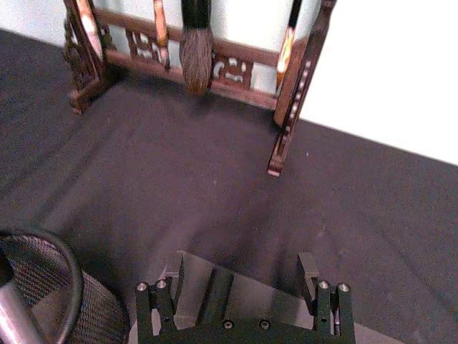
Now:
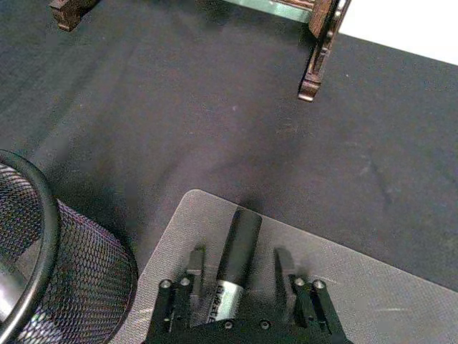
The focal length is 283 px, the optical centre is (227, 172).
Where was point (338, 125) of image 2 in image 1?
[299, 196]
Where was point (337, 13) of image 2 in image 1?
[291, 115]
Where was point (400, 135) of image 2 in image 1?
[349, 204]
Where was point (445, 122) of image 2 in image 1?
[384, 193]
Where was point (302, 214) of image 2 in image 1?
[269, 272]
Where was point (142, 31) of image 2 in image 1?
[141, 115]
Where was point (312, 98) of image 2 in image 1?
[278, 174]
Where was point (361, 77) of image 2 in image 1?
[318, 155]
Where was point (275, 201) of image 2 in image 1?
[246, 261]
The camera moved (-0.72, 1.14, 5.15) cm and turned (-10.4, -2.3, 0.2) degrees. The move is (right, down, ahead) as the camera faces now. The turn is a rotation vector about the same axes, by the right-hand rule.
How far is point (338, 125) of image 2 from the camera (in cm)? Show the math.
Same point in image 1: (299, 196)
Lens distortion: small
With the camera's turn undone = (299, 196) rotated by (10.4, 2.3, -0.2) degrees = (311, 144)
Disparity in x = 311 − 338 = -27 px
Pixels from centre = 311 − 227 = 84 px
Depth = (focal length × move right − pixels from centre × move ahead) ÷ disparity = (283 × (-0.72) − 84 × 5.15) ÷ (-27) = (-203.76 − 432.6) ÷ (-27) = -636.36 ÷ (-27) = 23.6 cm
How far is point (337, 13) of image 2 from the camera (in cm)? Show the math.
Same point in image 1: (291, 115)
Lens distortion: small
With the camera's turn undone = (291, 115) rotated by (10.4, 2.3, -0.2) degrees = (307, 58)
Disparity in y = 58 − 13 = 45 px
Pixels from centre = 58 − 172 = -114 px
Depth = (focal length × move down − pixels from centre × move ahead) ÷ disparity = (283 × 1.14 − (-114) × 5.15) ÷ 45 = (322.62 − (-587.1)) ÷ 45 = 909.72 ÷ 45 = 20.2 cm
